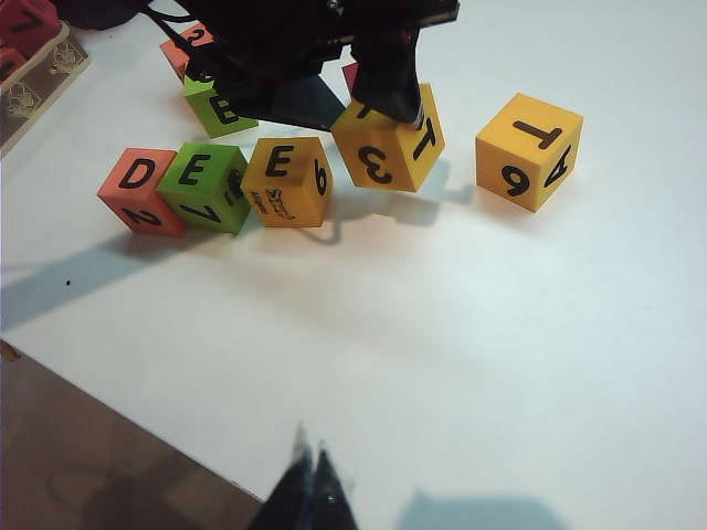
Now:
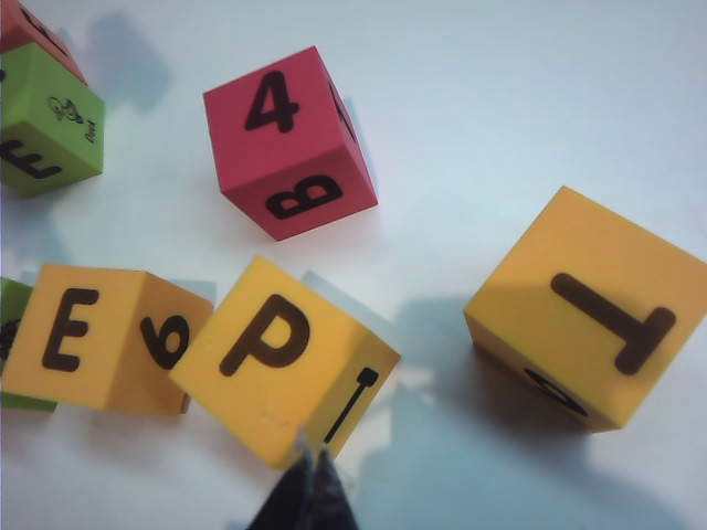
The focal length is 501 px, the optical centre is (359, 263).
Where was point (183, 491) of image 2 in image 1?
[322, 259]
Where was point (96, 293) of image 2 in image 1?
[292, 146]
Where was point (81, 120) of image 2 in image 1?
hidden
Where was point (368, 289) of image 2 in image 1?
hidden
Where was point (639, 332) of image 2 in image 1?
[547, 136]
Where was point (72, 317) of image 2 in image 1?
[280, 156]
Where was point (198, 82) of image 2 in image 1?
hidden
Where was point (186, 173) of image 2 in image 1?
hidden
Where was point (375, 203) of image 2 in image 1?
hidden
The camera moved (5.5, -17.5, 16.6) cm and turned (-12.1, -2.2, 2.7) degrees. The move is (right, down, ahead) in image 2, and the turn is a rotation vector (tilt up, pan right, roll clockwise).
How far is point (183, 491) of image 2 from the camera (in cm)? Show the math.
In image 1: (322, 259)
Lens distortion: small
Corrected for the turn = (322, 259) rotated by (12.1, 2.2, -2.7) degrees = (338, 153)
Parallax in y = 153 − 491 = -338 px
Pixels from centre = 153 − 263 = -110 px
Depth = (focal length × move down − pixels from centre × move ahead) / parallax = (501 × (-17.5) − (-110) × 16.6) / (-338) = (-8767.5 − (-1826)) / (-338) = -6941.5 / (-338) = 20.5 cm
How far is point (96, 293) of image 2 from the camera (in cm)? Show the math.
In image 1: (292, 146)
Lens distortion: small
Corrected for the turn = (292, 146) rotated by (12.1, 2.2, -2.7) degrees = (299, 31)
Parallax in y = 31 − 293 = -262 px
Pixels from centre = 31 − 263 = -232 px
Depth = (focal length × move down − pixels from centre × move ahead) / parallax = (501 × (-17.5) − (-232) × 16.6) / (-262) = (-8767.5 − (-3851.2)) / (-262) = -4916.3 / (-262) = 18.8 cm
